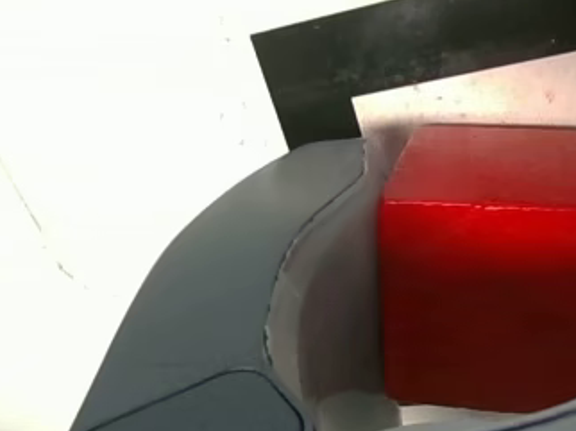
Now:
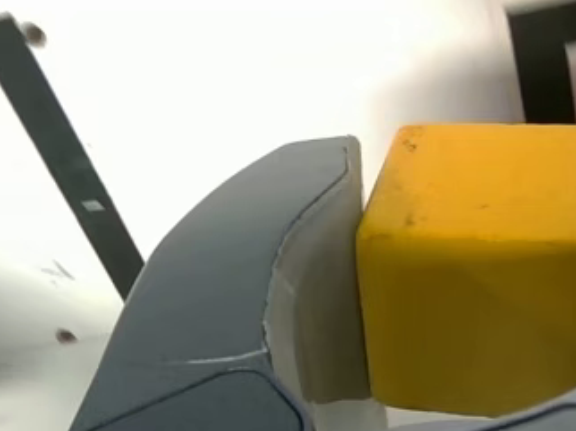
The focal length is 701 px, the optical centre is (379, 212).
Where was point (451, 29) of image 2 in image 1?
[179, 63]
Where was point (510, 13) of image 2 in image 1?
[257, 39]
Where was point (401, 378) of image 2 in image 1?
moved
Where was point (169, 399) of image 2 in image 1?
on the gripper
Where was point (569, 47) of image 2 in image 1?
[353, 92]
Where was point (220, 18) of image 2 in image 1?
out of view
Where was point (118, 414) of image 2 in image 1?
on the gripper
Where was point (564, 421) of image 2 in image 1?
on the gripper
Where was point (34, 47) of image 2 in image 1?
out of view
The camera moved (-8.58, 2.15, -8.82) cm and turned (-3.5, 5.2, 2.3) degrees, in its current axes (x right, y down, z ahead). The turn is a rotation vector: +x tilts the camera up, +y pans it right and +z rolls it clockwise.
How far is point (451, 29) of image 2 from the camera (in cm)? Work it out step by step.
Same point in image 1: (179, 63)
Lens distortion: small
Corrected for the turn = (179, 63) rotated by (3.5, -5.2, -2.3) degrees = (97, 22)
Shift in x = 97 - 451 = -354 px
Pixels from centre = 97 - 379 = -282 px
Depth = (focal length * move right - pixels from centre * move ahead) / shift = (701 * (-8.58) - (-282) * (-8.82)) / (-354) = (-6014.58 - 2487.24) / (-354) = -8501.82 / (-354) = 24.0 cm
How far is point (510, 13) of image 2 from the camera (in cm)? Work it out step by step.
Same point in image 1: (257, 39)
Lens distortion: small
Corrected for the turn = (257, 39) rotated by (3.5, -5.2, -2.3) degrees = (179, -5)
Shift in x = 179 - 510 = -331 px
Pixels from centre = 179 - 379 = -200 px
Depth = (focal length * move right - pixels from centre * move ahead) / shift = (701 * (-8.58) - (-200) * (-8.82)) / (-331) = (-6014.58 - 1764) / (-331) = -7778.58 / (-331) = 23.5 cm
